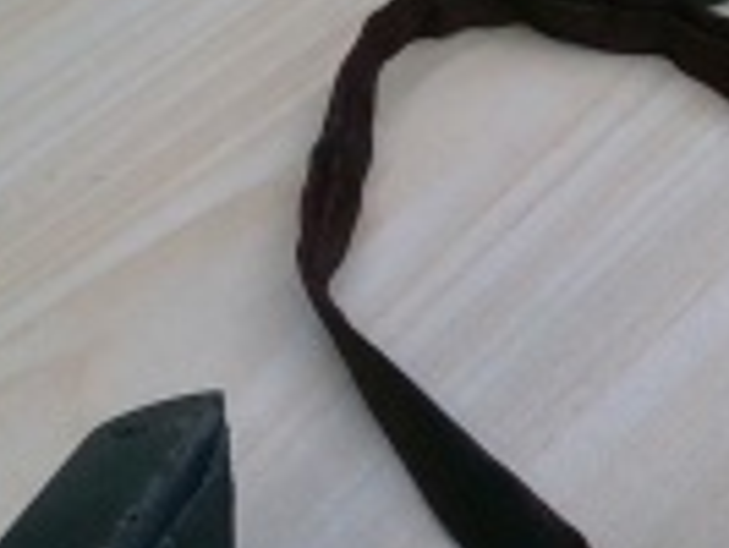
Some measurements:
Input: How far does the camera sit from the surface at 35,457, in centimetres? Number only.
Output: 18.3
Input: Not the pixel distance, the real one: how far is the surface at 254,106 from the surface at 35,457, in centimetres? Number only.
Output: 7.3
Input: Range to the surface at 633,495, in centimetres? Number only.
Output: 16.7
